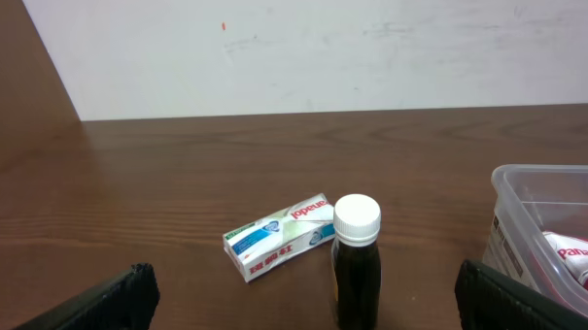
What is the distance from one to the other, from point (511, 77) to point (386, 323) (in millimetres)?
513

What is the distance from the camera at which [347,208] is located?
7.81 inches

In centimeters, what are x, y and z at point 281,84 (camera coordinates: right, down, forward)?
(-2.4, -15.2, 60.1)

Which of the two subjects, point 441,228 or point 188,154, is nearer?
point 441,228

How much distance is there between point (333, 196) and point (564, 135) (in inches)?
14.96

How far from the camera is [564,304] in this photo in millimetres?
154

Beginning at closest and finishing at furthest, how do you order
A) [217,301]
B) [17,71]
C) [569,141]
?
1. [217,301]
2. [569,141]
3. [17,71]

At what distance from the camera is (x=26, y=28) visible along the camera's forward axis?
585 millimetres

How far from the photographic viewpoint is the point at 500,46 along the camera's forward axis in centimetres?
52.0

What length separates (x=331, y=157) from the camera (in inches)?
18.60

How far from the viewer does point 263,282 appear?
29.0cm

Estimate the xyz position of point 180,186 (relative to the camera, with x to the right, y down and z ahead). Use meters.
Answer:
(-0.158, 0.031, 0.442)

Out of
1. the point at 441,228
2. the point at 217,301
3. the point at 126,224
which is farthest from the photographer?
the point at 126,224

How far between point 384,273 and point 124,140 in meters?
0.522

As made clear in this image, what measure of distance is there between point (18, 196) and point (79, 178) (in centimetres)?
7.8

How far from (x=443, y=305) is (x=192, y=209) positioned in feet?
0.957

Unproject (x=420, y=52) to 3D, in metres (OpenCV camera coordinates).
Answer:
(0.218, -0.194, 0.541)

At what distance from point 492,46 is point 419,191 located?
0.325 m

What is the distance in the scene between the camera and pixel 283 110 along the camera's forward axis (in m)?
0.628

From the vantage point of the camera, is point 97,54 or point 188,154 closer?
point 188,154

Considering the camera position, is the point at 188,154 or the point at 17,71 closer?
the point at 188,154

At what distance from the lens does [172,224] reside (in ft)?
1.223

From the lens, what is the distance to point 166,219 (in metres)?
0.381
